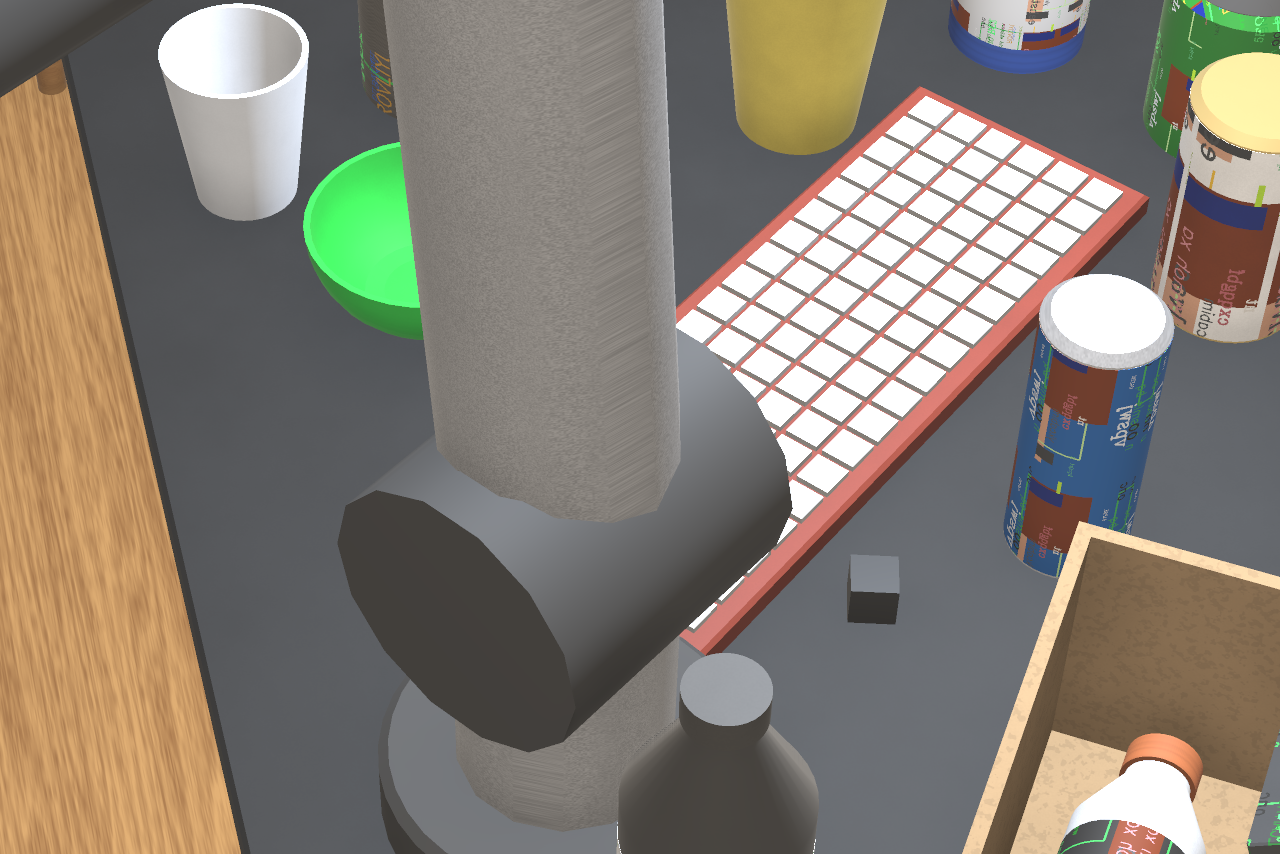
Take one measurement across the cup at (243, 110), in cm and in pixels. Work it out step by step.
Actual size: about 5.9 cm
Edge pixels: (179, 128), (304, 93)
Size in the image = sqrt((304 - 179)^2 + (128 - 93)^2) = 130 px
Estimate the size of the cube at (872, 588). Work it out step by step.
Actual size: about 2.8 cm
Edge pixels: (871, 623), (874, 556)
Size in the image = sqrt((874 - 871)^2 + (623 - 556)^2) = 67 px
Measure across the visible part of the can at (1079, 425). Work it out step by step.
Actual size: about 5.2 cm
Edge pixels: (1022, 416), (1150, 437)
Size in the image = sqrt((1150 - 1022)^2 + (437 - 416)^2) = 130 px
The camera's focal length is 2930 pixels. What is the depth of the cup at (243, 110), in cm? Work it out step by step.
Depth = focal length * actual size / size in the image = 2930 * 5.9 / 130 = 133.0 cm
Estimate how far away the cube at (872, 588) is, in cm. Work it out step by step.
Depth = focal length * actual size / size in the image = 2930 * 2.8 / 67 = 122.4 cm
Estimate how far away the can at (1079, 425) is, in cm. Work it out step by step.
Depth = focal length * actual size / size in the image = 2930 * 5.2 / 130 = 117.2 cm
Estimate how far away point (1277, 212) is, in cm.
127.0
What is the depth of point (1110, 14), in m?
1.496
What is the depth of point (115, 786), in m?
2.308
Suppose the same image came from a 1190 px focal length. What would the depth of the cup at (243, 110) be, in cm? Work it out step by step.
Depth = focal length * actual size / size in the image = 1190 * 5.9 / 130 = 54.0 cm
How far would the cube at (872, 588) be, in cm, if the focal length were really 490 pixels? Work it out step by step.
Depth = focal length * actual size / size in the image = 490 * 2.8 / 67 = 20.5 cm
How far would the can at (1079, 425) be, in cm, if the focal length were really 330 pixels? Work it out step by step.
Depth = focal length * actual size / size in the image = 330 * 5.2 / 130 = 13.2 cm
